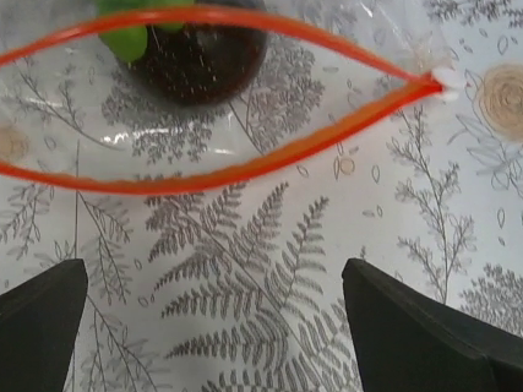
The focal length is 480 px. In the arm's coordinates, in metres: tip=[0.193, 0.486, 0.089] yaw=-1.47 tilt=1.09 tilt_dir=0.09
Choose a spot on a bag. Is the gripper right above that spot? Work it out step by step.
Bag: at (161, 54)
Spot straight below the gripper: (210, 285)
Gap right in the image ≈ -0.020 m
Gap up in the image ≈ 0.082 m
Image right, in the arm's axes = (cos(yaw), sin(yaw)) = (cos(-1.47), sin(-1.47)) = (0.101, -0.995)
Image up, in the arm's axes = (-sin(yaw), cos(yaw)) = (0.995, 0.101)
Move = gap right * image right + gap up * image up = -0.020 * (0.101, -0.995) + 0.082 * (0.995, 0.101) = (0.080, 0.028) m
Goal = tip + move = (0.193, 0.486) + (0.080, 0.028) = (0.273, 0.514) m
Distance to move = sqrt(0.080^2 + 0.028^2) = 0.085 m
Lined up (within 0.02 m)? 0.085 >= 0.02, so no
